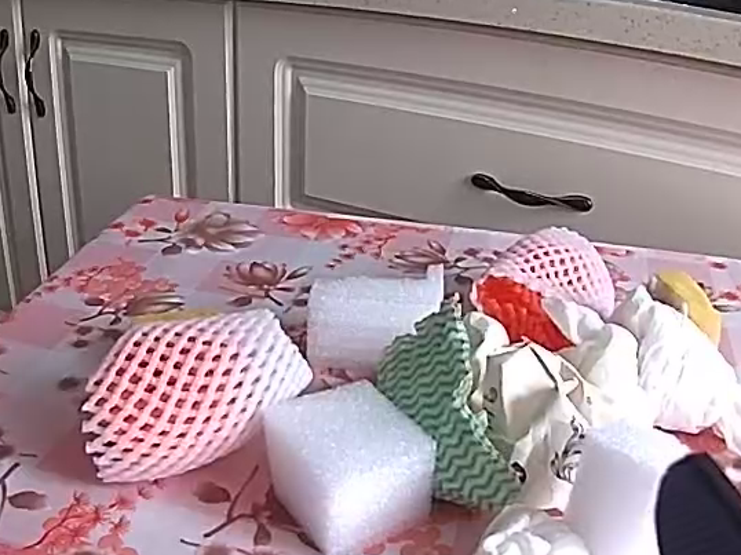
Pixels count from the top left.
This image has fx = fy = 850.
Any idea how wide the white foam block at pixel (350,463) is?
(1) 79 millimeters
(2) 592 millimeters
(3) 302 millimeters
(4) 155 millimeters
(1)
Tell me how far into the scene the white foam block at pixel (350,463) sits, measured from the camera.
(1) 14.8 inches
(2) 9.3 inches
(1)
